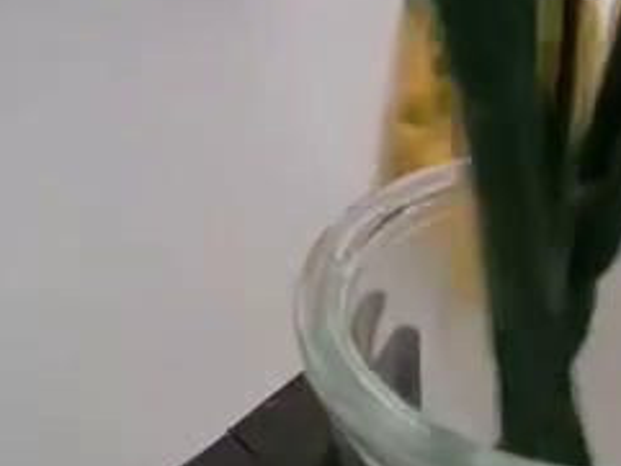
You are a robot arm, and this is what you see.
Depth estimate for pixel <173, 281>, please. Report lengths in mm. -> Pixel <173, 281> lies at roughly 263 millimeters from the camera.
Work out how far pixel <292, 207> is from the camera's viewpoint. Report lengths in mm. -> Along the camera's viewing axis, pixel <292, 207> is 285 millimeters out.
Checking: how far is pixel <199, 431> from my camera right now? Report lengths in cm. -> In this image, the depth of pixel <199, 431> is roughly 22.5 centimeters.
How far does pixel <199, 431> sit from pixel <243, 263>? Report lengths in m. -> A straight line from pixel <243, 263> to pixel <199, 431> would be 0.060 meters long.
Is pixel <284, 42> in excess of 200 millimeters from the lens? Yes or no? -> Yes.
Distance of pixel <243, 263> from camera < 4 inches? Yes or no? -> No.
